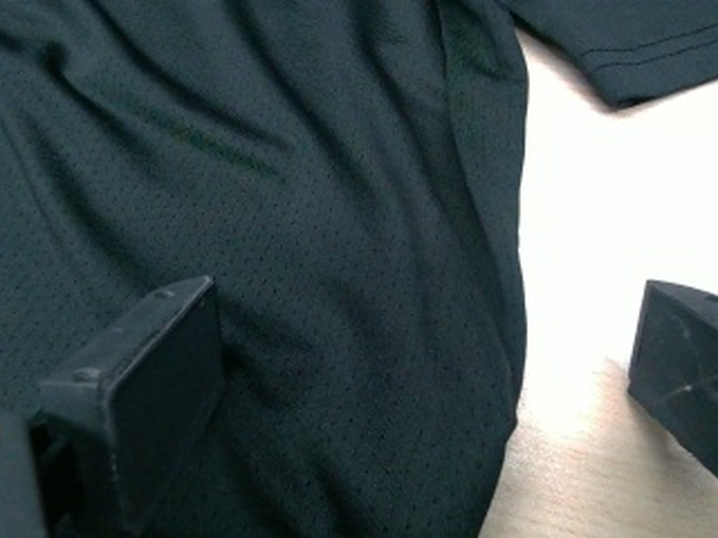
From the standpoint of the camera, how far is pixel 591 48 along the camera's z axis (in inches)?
5.75

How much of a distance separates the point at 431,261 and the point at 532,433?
1.74 inches

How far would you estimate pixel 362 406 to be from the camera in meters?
0.101

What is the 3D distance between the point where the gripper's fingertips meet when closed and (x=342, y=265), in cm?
2.1

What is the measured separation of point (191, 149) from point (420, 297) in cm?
7.7

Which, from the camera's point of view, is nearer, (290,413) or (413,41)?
(290,413)

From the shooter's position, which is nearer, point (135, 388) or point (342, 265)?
point (135, 388)

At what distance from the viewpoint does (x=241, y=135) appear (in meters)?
0.139

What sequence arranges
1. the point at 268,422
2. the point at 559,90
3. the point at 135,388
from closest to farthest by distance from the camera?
the point at 135,388 < the point at 268,422 < the point at 559,90

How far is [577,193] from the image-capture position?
0.411 feet

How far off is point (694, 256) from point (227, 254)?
11.4 cm

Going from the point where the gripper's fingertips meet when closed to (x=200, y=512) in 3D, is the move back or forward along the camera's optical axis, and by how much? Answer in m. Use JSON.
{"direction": "back", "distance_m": 0.026}

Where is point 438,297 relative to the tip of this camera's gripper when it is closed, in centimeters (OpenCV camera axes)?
(0.4, 0.0, 0.1)

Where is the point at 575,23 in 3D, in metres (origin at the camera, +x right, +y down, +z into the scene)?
(0.069, -0.078, 0.151)

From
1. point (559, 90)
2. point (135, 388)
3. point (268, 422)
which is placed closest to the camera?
point (135, 388)

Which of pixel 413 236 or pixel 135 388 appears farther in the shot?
pixel 413 236

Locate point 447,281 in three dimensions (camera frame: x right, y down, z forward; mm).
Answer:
(21, 3, 114)

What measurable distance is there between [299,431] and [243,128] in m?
0.086

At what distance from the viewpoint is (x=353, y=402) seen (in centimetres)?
10.2

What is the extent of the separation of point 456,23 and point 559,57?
34mm

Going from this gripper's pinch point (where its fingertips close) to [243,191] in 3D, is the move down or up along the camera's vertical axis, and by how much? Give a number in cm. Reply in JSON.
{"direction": "up", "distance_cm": 2.7}

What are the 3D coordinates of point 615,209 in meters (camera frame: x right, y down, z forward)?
(0.066, -0.015, 0.123)

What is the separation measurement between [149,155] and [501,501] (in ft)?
0.402

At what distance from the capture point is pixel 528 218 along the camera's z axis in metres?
0.123

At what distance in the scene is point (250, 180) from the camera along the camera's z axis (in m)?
0.132

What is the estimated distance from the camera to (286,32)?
15.6 cm

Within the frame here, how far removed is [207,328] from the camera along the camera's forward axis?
0.084 metres
